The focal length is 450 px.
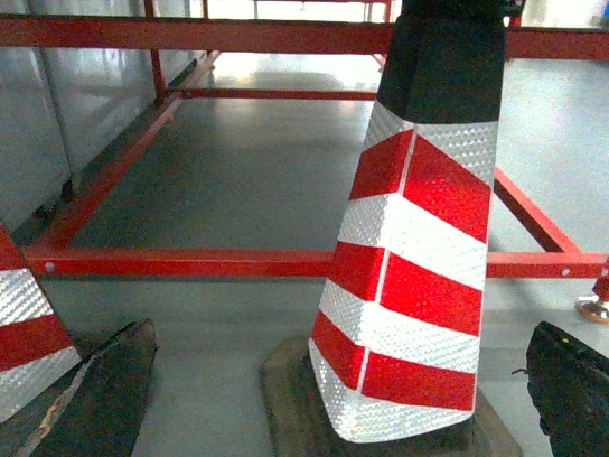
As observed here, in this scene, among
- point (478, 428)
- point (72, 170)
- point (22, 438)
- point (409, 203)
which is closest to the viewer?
point (22, 438)

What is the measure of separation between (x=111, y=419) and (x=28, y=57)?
1243 millimetres

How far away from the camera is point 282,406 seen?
0.72 m

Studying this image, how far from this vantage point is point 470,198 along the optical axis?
0.48 meters

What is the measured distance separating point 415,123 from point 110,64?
144.8cm

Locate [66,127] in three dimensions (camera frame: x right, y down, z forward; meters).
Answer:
(-0.663, -0.283, 1.258)

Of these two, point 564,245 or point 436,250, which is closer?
point 436,250

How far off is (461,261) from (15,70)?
41.33 inches

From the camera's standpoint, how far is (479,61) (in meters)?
0.43

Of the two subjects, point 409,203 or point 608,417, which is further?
point 409,203

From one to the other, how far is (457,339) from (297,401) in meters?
0.30

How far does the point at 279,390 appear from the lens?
2.458ft

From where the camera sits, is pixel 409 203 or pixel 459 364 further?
pixel 459 364

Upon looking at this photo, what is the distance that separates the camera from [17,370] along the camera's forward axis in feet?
1.84

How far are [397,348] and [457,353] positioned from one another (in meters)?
0.09

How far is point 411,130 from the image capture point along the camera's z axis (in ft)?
1.45

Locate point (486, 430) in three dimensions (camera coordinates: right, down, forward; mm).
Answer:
(282, 315, 692)

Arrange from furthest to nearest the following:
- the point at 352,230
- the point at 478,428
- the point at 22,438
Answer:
1. the point at 478,428
2. the point at 352,230
3. the point at 22,438

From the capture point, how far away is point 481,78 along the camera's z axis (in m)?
0.43

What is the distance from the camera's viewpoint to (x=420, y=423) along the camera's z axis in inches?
23.52

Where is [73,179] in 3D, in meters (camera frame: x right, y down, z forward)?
(-0.687, -0.144, 1.337)

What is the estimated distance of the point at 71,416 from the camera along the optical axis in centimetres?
7.0

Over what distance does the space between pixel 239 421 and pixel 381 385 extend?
0.914 feet
